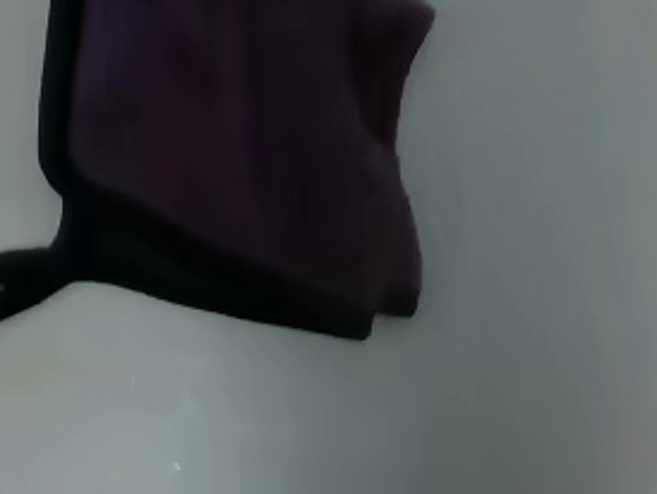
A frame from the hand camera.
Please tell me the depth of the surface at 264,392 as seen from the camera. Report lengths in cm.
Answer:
43.0 cm.
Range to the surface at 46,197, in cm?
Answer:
43.7 cm.
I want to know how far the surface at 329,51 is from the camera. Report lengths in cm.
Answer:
43.7 cm.
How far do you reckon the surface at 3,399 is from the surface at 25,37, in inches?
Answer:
4.4 in.
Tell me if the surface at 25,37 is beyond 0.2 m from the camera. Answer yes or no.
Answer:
Yes.
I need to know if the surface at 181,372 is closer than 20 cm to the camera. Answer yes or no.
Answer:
No.
